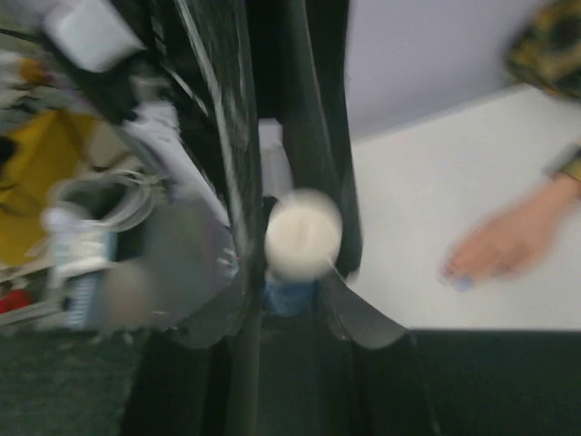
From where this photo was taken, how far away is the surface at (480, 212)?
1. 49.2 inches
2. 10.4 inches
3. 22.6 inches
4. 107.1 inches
3
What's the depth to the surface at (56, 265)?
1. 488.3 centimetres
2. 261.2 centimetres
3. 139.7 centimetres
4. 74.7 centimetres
4
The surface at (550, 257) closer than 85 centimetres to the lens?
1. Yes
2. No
1
